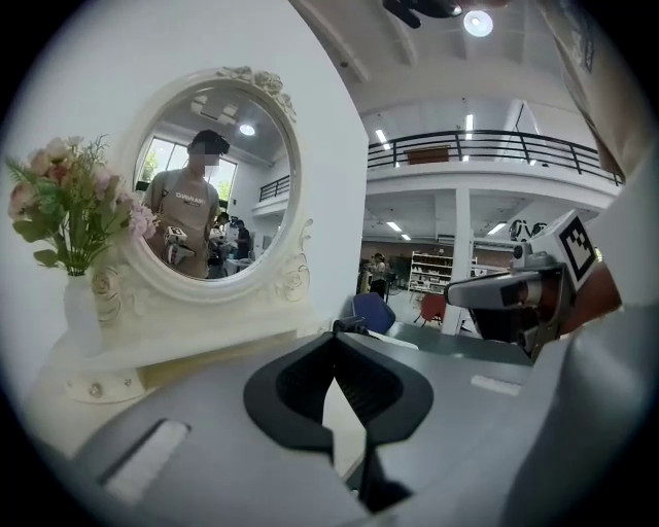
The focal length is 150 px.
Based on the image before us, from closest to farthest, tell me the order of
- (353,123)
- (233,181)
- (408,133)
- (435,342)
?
(233,181), (353,123), (435,342), (408,133)

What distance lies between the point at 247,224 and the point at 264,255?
0.345 feet

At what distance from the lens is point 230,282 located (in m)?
0.36

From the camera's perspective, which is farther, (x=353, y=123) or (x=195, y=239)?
(x=353, y=123)

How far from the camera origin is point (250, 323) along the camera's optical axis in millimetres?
358

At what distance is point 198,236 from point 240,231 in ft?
0.38

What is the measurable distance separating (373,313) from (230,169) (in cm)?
103.0

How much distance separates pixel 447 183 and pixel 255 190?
2.90 m

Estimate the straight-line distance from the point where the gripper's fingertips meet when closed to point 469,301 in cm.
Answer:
13.9

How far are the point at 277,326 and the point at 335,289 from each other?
47.2 centimetres

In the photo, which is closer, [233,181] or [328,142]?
[233,181]

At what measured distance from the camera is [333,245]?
74.2 centimetres

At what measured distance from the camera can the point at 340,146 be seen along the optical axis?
70.0 cm

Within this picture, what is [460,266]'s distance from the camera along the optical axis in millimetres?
1980

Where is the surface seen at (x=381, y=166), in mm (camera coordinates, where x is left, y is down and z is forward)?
(-1065, -2013, 2933)

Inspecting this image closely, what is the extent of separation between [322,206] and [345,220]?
9.08 inches

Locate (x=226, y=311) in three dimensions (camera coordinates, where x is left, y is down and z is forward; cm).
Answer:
(27.4, 13.3, 34.9)

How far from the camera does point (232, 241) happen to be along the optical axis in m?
0.38

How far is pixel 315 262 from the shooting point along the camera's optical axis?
62.9cm

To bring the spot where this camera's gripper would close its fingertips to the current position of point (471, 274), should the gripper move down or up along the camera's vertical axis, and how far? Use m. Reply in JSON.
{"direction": "down", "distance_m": 0.169}

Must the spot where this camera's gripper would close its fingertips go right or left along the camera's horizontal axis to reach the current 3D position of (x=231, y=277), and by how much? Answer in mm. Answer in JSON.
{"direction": "left", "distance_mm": 276}

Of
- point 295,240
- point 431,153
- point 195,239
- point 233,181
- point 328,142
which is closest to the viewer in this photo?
point 195,239

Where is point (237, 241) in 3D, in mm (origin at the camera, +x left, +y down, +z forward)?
(260, -53, 391)

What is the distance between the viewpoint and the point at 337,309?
2.811 ft

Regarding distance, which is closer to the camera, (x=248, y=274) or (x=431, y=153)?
(x=248, y=274)

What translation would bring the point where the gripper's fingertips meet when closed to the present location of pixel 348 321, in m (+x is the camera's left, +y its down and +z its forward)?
(-0.051, 0.158, 0.401)

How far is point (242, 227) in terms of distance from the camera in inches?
15.72
